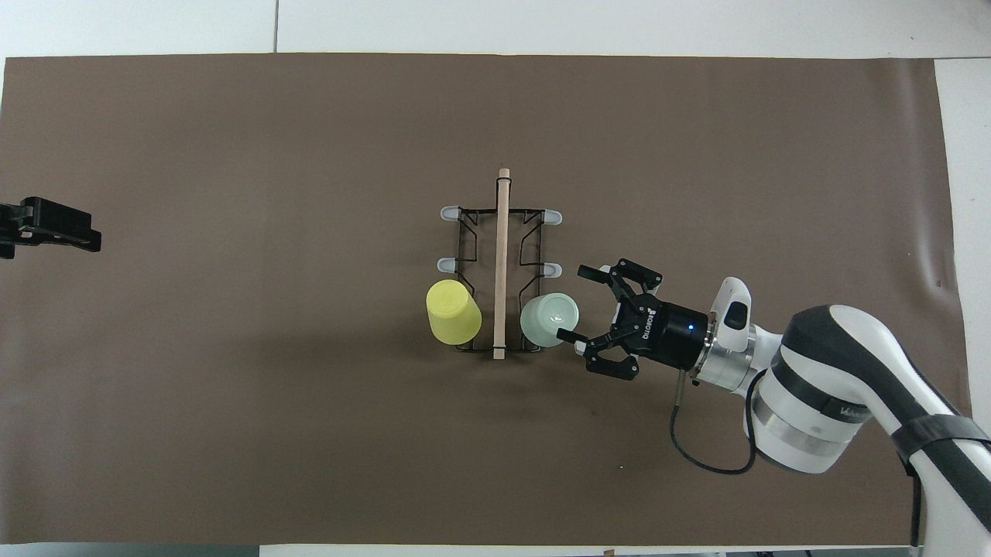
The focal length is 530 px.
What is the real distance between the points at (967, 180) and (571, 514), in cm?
84.7
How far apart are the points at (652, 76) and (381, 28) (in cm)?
47.1
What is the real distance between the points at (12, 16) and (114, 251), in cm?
46.6
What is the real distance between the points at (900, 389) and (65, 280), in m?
1.109
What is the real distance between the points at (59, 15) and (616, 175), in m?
1.000
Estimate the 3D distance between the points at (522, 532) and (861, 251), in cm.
70.4
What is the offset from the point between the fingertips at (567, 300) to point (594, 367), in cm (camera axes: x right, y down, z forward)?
2.8, 8.1, -2.9
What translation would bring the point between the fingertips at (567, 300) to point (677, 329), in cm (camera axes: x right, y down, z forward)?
12.0, 3.1, -5.8
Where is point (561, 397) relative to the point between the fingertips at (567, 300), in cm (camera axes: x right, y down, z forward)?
1.3, 16.0, 16.4
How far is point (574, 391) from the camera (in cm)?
83.8
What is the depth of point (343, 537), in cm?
81.3
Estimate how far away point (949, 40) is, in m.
0.910
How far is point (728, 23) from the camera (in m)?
0.910
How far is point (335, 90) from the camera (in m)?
0.893
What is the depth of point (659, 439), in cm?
83.0
